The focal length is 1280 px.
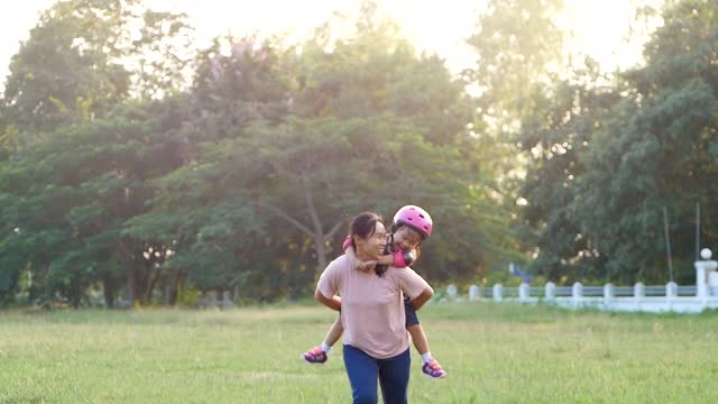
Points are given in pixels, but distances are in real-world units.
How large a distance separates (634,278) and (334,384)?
29.0m

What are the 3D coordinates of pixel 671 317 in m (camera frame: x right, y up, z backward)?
(7.39, -2.72, -30.34)

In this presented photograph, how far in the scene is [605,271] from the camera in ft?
141

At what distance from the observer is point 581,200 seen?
40.0 meters

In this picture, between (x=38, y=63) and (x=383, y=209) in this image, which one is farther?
(x=38, y=63)

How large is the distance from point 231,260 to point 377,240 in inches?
1429

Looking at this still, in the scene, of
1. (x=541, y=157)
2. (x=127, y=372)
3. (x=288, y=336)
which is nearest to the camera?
(x=127, y=372)

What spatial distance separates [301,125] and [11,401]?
30.2m

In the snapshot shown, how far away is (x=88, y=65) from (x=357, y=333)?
4587 cm

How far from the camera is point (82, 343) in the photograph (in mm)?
20078

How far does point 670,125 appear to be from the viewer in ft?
117

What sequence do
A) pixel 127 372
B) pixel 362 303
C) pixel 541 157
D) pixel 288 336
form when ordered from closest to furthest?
1. pixel 362 303
2. pixel 127 372
3. pixel 288 336
4. pixel 541 157

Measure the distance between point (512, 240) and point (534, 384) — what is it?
111 ft

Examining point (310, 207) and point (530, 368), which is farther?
point (310, 207)

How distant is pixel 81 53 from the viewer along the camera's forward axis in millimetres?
51625

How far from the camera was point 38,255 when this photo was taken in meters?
46.3

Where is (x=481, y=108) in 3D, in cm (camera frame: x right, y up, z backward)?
(529, 403, -5522)

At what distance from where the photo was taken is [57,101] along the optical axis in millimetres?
49438

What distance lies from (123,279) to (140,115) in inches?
303

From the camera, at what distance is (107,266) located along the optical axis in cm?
4662

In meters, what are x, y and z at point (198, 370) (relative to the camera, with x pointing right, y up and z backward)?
(-1.89, -1.99, -15.09)

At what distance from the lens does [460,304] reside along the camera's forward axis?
122 ft

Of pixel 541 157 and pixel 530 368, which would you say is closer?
pixel 530 368
